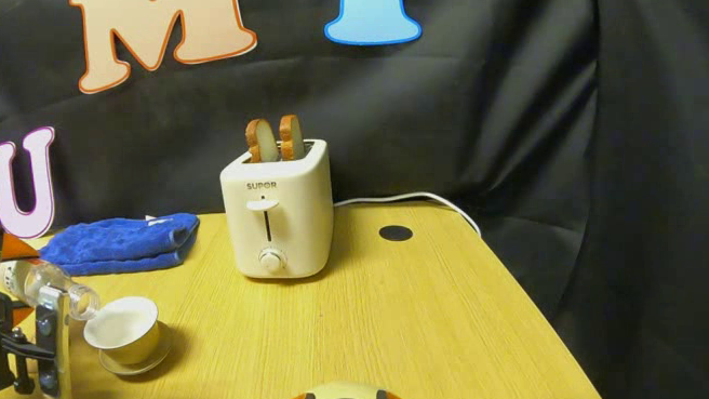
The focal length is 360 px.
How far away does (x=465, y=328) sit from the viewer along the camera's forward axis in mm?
323

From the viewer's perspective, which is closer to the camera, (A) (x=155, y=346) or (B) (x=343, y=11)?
(A) (x=155, y=346)

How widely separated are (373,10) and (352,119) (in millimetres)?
232

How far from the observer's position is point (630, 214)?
0.485 m

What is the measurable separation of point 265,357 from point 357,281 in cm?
16.9

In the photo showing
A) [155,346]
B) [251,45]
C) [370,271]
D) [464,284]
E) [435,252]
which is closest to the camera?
[155,346]

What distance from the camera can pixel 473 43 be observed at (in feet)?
1.728

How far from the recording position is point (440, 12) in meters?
0.514

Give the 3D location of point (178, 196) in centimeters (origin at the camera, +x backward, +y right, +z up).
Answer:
(-66.8, -36.8, 1.9)

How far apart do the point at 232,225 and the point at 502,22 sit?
22.87 inches

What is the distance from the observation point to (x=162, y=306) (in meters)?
0.378

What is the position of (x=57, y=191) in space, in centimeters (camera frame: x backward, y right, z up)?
(-60.6, -70.1, 5.9)

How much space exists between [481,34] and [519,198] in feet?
1.183

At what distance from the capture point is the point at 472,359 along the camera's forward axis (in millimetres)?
275

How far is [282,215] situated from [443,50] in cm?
42.0

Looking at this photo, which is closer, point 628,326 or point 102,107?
point 628,326

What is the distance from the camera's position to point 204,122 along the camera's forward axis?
0.612 m

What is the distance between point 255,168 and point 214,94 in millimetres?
297

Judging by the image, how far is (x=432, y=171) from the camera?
62.1cm

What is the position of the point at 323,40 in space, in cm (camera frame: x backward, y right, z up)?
(-55.1, -5.2, 31.9)

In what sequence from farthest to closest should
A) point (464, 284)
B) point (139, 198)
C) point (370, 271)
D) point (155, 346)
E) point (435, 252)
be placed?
point (139, 198) > point (435, 252) > point (370, 271) > point (464, 284) > point (155, 346)

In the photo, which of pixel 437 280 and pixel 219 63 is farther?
pixel 219 63

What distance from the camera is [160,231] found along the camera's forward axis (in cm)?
50.1
